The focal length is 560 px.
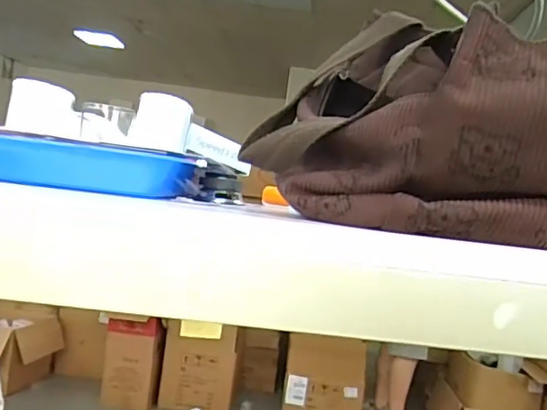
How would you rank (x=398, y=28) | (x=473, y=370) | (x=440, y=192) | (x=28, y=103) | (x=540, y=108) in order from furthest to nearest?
(x=473, y=370) → (x=28, y=103) → (x=398, y=28) → (x=440, y=192) → (x=540, y=108)

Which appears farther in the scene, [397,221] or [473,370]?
[473,370]

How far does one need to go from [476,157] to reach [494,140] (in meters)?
0.013

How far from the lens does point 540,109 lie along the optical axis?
0.917 feet

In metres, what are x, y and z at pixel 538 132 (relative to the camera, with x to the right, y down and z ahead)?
(0.140, -0.038, 0.284)

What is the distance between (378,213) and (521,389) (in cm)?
261.1

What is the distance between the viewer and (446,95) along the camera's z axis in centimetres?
29.5

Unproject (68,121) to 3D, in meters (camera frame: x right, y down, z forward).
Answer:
(-0.212, -0.087, 0.604)

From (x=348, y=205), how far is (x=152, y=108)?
31.6 centimetres

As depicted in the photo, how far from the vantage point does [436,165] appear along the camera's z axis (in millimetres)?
302

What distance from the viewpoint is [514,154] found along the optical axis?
0.291 meters

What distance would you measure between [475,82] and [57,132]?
0.454 metres

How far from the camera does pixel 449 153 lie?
29.7cm

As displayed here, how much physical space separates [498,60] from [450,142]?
55 mm

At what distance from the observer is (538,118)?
281mm

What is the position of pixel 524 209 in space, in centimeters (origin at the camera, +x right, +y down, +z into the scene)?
(13.9, 0.2, 30.1)

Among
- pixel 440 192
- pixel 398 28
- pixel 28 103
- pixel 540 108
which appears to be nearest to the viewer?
pixel 540 108

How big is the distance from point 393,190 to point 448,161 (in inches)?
1.42

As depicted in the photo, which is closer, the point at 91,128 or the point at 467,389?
the point at 91,128

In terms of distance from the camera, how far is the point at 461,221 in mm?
301

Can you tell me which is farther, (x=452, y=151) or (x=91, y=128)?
(x=91, y=128)

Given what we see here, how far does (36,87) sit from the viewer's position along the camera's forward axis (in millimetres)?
581
